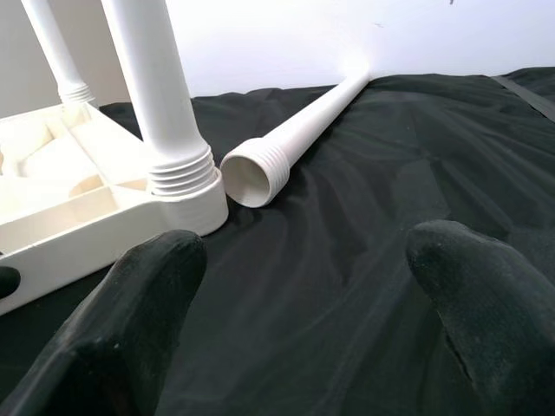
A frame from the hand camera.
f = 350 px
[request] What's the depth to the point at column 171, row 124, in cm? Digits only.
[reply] 22.1
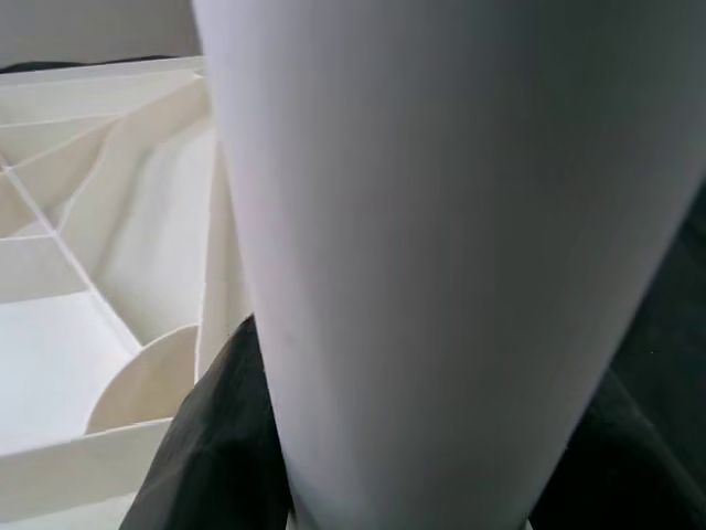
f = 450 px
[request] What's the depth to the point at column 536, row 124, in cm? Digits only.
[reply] 3.9
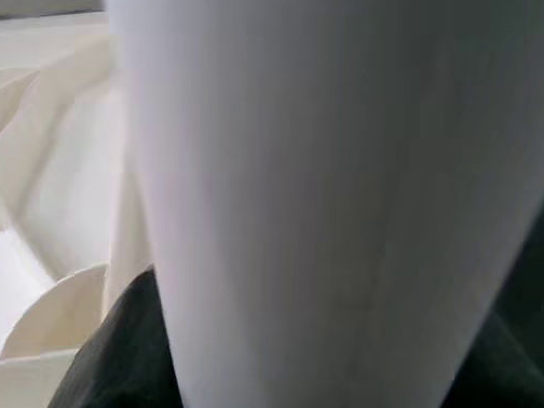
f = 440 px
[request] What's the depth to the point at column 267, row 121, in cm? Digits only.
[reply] 4.3
